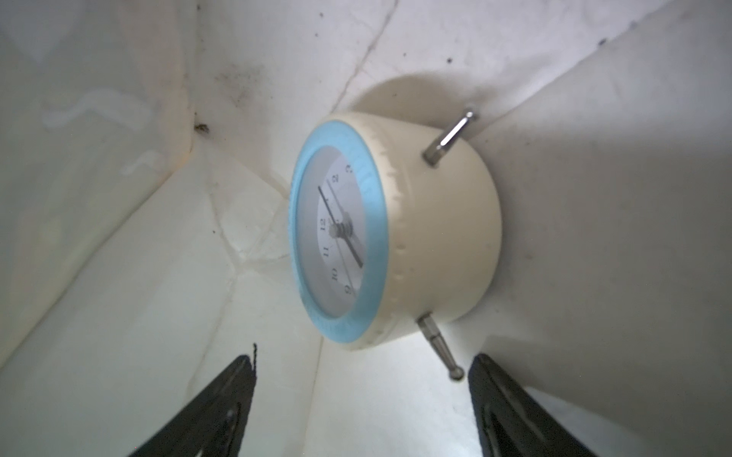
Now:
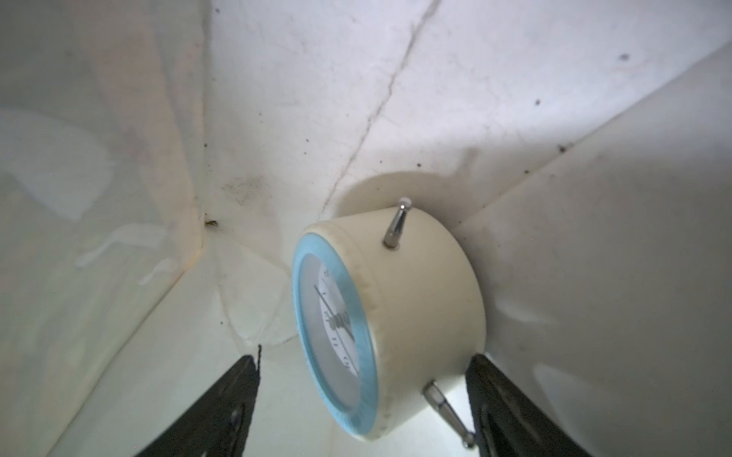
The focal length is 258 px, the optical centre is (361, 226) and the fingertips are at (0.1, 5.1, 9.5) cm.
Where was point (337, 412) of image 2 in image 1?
[319, 318]
